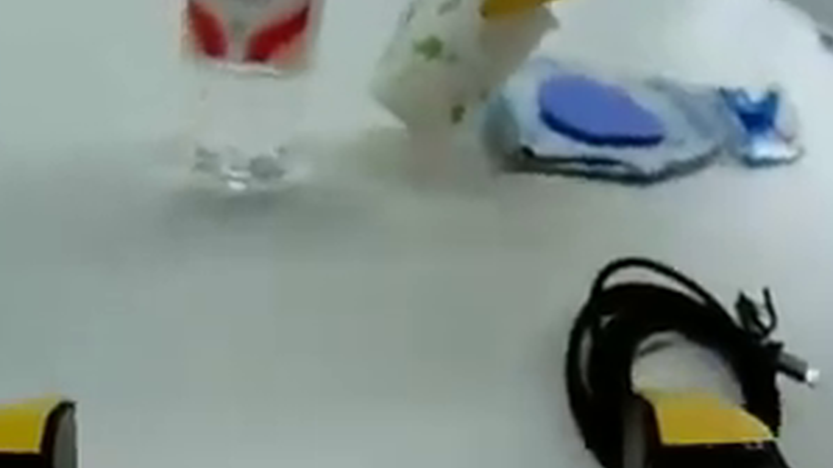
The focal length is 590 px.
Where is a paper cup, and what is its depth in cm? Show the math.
Pixel: (449, 59)
Endpoints: (405, 12), (499, 86)
Apparent size = sqrt((499 - 405)^2 + (86 - 12)^2) = 120 px
Actual size: about 5.6 cm
Depth = focal length * actual size / apparent size = 590 * 5.6 / 120 = 27.5 cm
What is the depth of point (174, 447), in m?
0.154
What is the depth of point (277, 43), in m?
0.212
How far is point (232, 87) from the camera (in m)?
0.222
